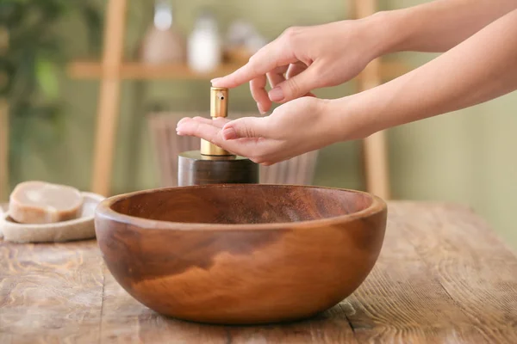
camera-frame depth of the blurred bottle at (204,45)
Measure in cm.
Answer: 278.8 centimeters
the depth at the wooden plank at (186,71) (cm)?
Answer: 280.2 centimeters
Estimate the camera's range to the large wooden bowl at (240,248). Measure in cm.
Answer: 101.5 centimeters
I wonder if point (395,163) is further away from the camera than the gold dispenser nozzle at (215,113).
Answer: Yes
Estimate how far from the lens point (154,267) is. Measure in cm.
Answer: 103.3 centimeters
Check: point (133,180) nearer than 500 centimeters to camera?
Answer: Yes
